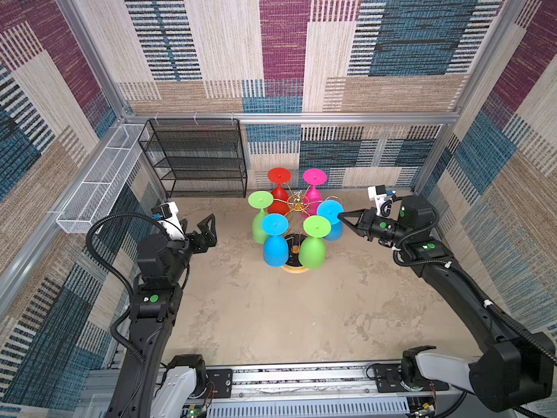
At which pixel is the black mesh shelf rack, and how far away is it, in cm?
(198, 158), 113.0 cm
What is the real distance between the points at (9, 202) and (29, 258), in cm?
12.5
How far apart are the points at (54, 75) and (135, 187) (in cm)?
44.4
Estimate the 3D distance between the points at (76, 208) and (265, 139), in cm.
66.4
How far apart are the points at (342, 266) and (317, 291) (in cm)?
13.9
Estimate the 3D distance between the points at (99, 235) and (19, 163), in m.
0.307
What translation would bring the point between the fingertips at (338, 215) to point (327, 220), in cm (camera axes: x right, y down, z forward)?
-3.7, 1.3, -1.8
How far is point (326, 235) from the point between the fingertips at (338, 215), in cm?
8.3
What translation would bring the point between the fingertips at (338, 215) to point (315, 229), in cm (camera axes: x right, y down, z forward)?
-7.0, 3.6, -3.0
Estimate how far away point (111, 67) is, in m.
0.830
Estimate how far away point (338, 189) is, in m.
1.283
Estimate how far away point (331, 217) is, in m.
0.744
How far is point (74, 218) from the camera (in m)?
0.687
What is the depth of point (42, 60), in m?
0.634
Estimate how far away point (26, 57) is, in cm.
59.4
